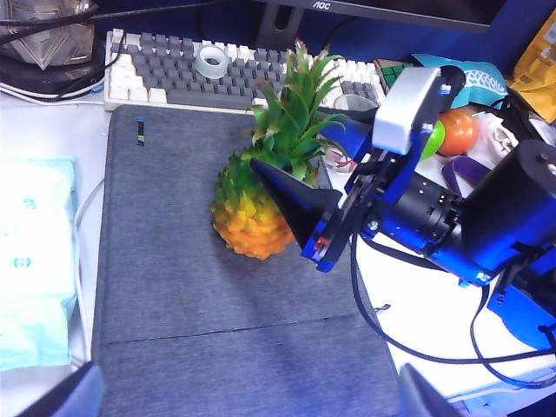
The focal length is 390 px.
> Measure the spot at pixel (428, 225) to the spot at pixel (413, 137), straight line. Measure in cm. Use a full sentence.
The spot at pixel (428, 225) and the spot at pixel (413, 137) are 7.8 cm apart.
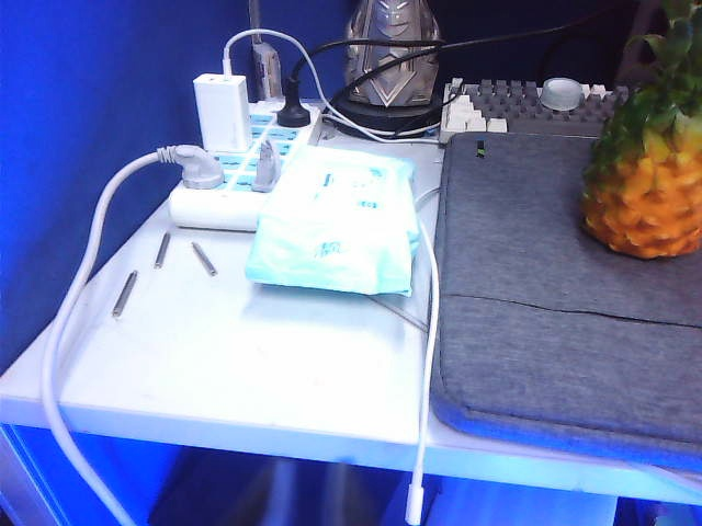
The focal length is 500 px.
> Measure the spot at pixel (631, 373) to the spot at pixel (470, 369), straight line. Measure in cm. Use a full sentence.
The spot at pixel (631, 373) and the spot at pixel (470, 369) are 9.2 cm apart.
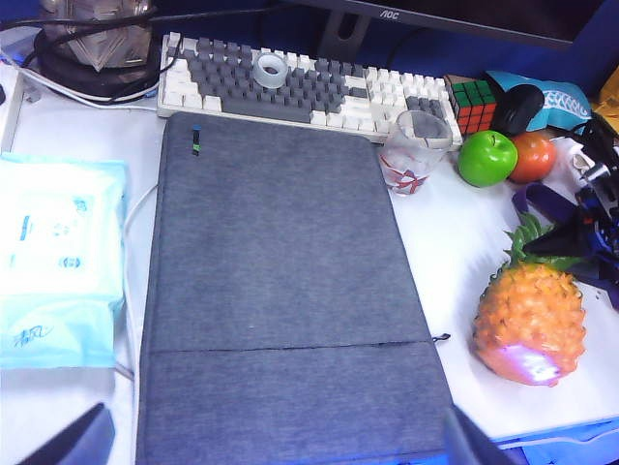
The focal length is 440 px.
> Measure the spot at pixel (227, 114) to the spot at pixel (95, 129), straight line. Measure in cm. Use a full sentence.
The spot at pixel (227, 114) and the spot at pixel (95, 129) are 15.7 cm apart.
